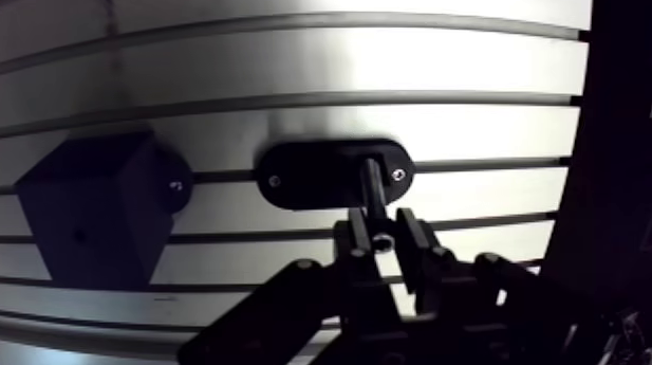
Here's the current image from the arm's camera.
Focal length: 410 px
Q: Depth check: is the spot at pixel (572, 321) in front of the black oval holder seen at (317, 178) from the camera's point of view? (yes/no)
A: Yes.
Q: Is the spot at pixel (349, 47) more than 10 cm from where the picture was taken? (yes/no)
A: Yes.
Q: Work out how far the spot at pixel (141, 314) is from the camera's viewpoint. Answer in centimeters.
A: 32.5 cm.
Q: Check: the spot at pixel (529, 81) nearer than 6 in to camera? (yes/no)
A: No.
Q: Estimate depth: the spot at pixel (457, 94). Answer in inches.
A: 10.3 in.
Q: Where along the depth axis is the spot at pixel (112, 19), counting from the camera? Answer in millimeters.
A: 215 mm.
